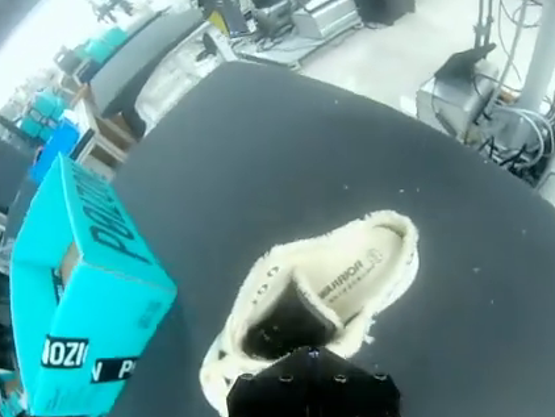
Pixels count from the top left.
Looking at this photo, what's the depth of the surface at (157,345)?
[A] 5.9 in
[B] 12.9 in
[B] 12.9 in
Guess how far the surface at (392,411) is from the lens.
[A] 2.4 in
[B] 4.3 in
[A] 2.4 in
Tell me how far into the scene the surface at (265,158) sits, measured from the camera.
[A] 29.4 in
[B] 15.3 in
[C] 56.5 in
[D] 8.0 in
[B] 15.3 in
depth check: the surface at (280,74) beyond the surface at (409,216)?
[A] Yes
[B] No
[A] Yes
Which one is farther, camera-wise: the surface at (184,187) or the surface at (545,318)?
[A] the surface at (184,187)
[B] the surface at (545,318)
[A] the surface at (184,187)
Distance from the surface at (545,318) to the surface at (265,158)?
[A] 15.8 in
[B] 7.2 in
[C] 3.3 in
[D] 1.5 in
[A] 15.8 in
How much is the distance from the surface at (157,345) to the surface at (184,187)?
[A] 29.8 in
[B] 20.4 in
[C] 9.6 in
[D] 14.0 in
[C] 9.6 in
